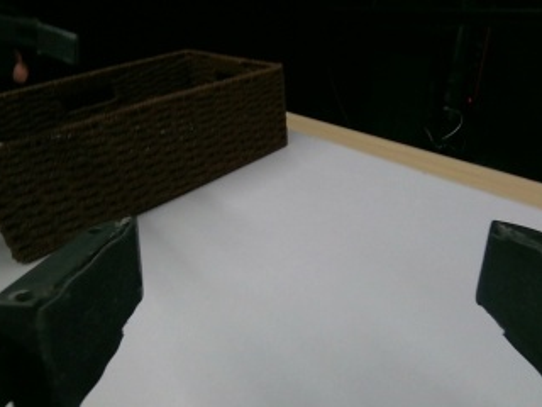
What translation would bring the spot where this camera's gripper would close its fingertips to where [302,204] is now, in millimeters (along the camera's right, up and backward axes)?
(27, 5, -319)

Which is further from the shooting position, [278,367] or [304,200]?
[304,200]

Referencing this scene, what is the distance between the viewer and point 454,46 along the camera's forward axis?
1561 millimetres

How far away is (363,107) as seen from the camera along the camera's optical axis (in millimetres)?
1558

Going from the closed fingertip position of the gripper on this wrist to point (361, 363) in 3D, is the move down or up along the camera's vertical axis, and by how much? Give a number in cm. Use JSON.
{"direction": "down", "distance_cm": 10.5}

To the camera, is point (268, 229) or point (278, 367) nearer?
point (278, 367)

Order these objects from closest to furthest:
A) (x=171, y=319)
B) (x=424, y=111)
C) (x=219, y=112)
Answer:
1. (x=171, y=319)
2. (x=219, y=112)
3. (x=424, y=111)

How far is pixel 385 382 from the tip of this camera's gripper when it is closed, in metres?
0.183

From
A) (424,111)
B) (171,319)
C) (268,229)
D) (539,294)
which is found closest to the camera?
(539,294)

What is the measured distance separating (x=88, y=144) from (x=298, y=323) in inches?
10.69

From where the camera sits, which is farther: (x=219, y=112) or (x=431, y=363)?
(x=219, y=112)

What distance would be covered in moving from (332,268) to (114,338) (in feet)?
0.900

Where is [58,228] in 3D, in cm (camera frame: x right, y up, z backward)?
(-22.3, -2.6, -38.5)

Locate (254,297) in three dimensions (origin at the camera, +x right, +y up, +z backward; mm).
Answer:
(-14, -81, -316)

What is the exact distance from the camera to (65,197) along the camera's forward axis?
14.86 inches

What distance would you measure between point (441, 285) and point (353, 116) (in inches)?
54.86

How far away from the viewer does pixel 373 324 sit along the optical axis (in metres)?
0.281

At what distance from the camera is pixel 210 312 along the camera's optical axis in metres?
0.307

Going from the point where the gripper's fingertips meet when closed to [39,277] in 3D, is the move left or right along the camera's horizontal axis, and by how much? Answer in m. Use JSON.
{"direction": "left", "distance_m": 0.051}

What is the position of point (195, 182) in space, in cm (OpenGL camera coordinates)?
(-9.7, 2.7, -47.6)

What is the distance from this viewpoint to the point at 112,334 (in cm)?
7.9

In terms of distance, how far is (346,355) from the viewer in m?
0.261

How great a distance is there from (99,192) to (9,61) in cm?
14.3

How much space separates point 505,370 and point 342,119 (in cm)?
140.3

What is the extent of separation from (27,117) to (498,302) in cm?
61.6

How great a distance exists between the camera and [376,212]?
40.1cm

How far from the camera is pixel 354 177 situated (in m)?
0.471
